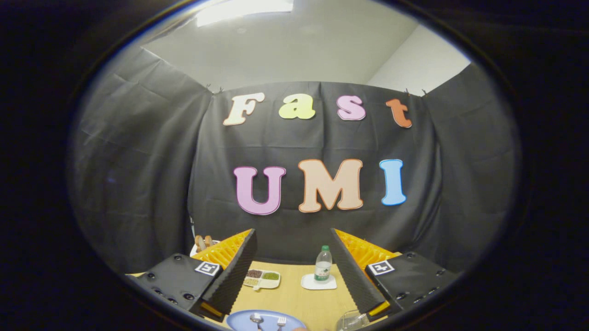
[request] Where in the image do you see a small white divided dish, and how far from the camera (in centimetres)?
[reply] (262, 278), 46.3 centimetres
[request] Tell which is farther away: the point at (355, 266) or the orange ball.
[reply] I can't tell, because I don't see any orange ball.
